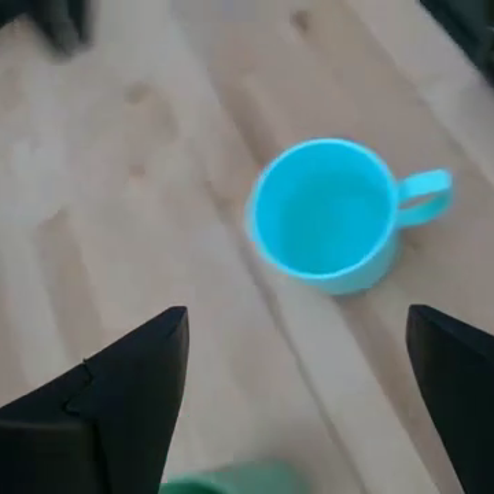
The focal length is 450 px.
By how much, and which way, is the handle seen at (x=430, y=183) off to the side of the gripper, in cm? 8.7 cm to the right.
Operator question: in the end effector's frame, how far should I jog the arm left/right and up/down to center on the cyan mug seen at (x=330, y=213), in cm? 4.2 cm to the right, then 3.1 cm down.
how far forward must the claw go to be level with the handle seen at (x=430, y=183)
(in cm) 15.5 cm.
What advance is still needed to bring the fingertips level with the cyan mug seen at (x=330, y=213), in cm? 22.4 cm.
